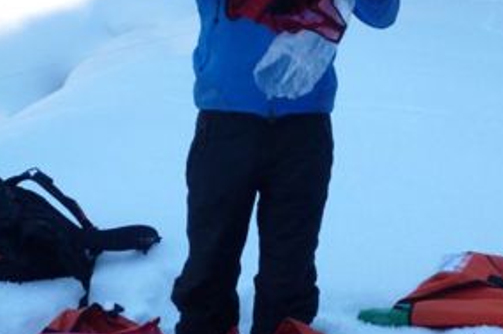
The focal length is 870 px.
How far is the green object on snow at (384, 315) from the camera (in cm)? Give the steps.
Edges: (357, 316), (410, 316)
True span ≈ 17.0 cm
Span in the image = 410 − 357 = 53 px
Distance from the camera = focal length × true span ÷ span in the image = 870 × 17.0 ÷ 53 = 279.1 cm
